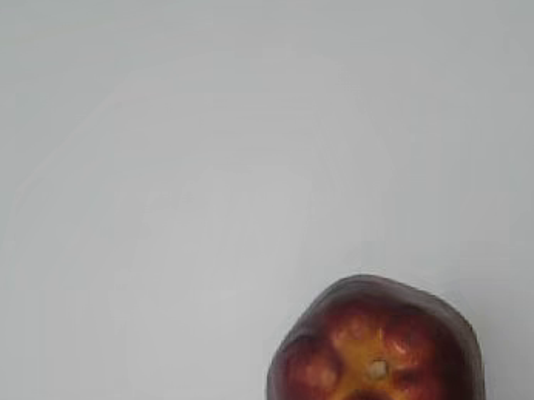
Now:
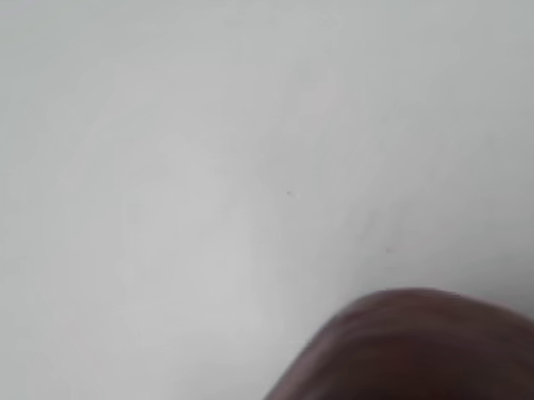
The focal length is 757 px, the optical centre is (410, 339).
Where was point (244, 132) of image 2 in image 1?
[246, 195]
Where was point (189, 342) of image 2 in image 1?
[200, 317]
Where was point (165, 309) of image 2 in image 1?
[187, 296]
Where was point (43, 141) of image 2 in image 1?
[123, 192]
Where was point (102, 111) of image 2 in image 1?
[161, 178]
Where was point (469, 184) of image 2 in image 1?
[380, 235]
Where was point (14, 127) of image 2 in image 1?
[106, 183]
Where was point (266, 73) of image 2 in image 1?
[262, 163]
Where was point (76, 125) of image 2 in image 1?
[144, 185]
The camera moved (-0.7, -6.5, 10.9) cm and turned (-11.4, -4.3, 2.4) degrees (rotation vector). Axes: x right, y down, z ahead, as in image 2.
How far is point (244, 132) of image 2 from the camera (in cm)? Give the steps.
Match in image 1: (246, 195)
Lens distortion: small
Without the rotation = (246, 195) rotated by (11.4, 4.3, -2.4) degrees = (288, 40)
Parallax in y = 40 - 132 = -92 px
Pixels from centre = 40 - 339 = -299 px
Depth = (focal length * move down - pixels from centre * move ahead) / parallax = (757 * (-6.5) - (-299) * 10.9) / (-92) = (-4920.5 - (-3259.1)) / (-92) = -1661.4 / (-92) = 18.1 cm
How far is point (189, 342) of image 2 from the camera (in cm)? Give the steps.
Match in image 1: (200, 317)
Lens distortion: small
Without the rotation = (200, 317) rotated by (11.4, 4.3, -2.4) degrees = (252, 173)
Parallax in y = 173 - 342 = -169 px
Pixels from centre = 173 - 339 = -166 px
Depth = (focal length * move down - pixels from centre * move ahead) / parallax = (757 * (-6.5) - (-166) * 10.9) / (-169) = (-4920.5 - (-1809.4)) / (-169) = -3111.1 / (-169) = 18.4 cm
